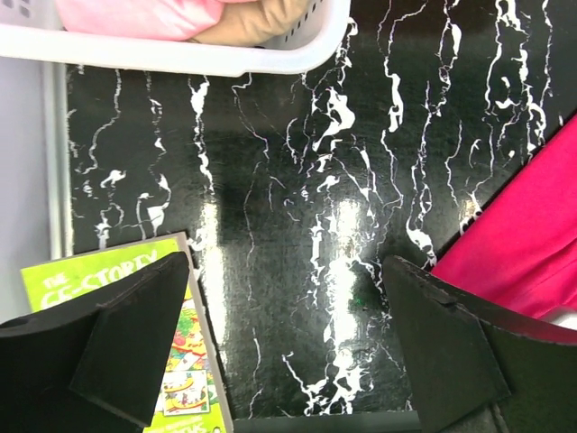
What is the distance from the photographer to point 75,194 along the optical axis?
0.302 metres

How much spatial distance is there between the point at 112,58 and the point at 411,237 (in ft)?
0.915

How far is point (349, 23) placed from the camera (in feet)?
1.025

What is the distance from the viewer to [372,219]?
1.082 ft

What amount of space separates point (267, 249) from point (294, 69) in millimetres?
165

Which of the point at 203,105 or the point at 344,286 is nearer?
the point at 203,105

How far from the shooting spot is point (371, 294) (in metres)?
0.336

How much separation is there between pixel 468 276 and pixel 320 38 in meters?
0.259

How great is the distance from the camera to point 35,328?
0.222ft

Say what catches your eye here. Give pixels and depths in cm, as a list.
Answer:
- table [297,135]: 31.6 cm

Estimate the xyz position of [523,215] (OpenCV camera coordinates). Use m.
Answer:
(0.227, -0.005, 0.339)

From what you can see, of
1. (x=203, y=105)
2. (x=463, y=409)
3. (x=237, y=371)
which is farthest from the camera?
(x=237, y=371)

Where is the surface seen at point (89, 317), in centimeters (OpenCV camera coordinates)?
(-4.5, 2.2, 7.8)

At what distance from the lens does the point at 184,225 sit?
314 mm

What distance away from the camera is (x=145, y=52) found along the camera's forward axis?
0.196 metres

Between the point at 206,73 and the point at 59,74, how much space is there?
0.175 meters

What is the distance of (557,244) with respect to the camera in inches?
13.51

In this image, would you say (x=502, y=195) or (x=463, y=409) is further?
(x=502, y=195)
